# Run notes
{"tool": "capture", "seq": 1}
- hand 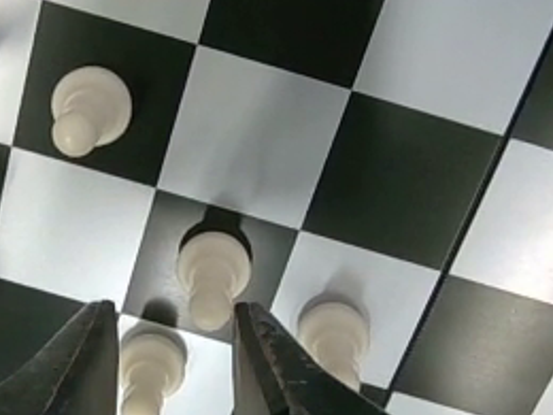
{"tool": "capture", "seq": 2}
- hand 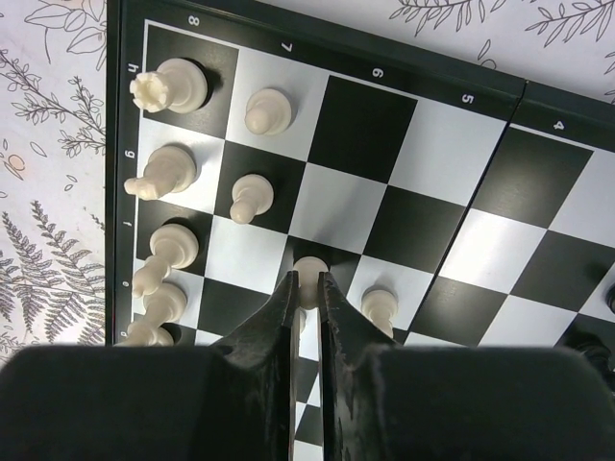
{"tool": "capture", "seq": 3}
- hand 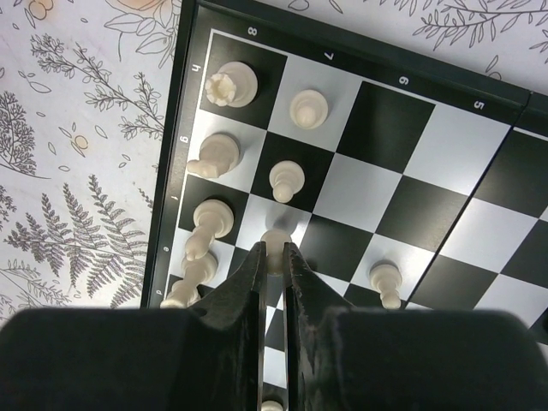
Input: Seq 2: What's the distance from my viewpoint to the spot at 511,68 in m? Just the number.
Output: 0.136
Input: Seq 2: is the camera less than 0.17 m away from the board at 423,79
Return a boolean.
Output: true
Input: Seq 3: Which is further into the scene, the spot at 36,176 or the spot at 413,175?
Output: spot at 36,176
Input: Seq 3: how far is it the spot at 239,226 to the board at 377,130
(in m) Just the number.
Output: 0.080
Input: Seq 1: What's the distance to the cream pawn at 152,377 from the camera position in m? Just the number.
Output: 0.180
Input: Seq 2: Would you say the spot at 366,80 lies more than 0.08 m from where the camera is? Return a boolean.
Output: true
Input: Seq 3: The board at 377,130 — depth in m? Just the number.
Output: 0.142
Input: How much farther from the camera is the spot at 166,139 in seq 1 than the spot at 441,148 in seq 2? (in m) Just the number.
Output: 0.035
